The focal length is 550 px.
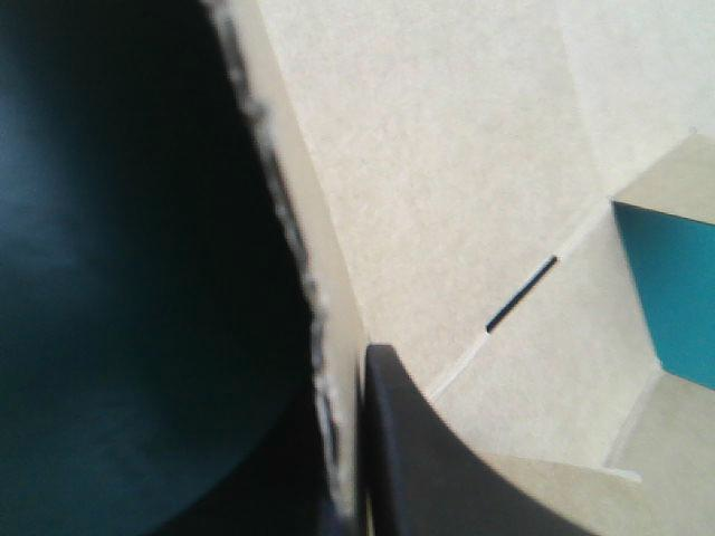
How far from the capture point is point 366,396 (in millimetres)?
102

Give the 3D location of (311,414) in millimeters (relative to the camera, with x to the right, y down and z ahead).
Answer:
(-7, 27, 87)

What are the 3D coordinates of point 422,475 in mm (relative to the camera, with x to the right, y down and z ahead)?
(9, 30, 71)

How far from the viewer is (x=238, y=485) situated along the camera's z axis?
6.9 cm

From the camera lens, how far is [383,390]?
94 mm

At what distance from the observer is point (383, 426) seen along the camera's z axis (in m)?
0.085

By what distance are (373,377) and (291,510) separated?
1.53 inches

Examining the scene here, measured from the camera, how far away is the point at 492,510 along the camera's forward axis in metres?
0.062

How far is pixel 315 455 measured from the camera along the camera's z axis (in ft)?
0.249

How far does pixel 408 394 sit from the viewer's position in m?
0.094

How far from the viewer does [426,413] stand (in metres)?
0.088

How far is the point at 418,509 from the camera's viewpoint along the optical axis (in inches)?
2.45

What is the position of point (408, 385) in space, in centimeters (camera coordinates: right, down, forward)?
(1.0, 2.5, 9.7)
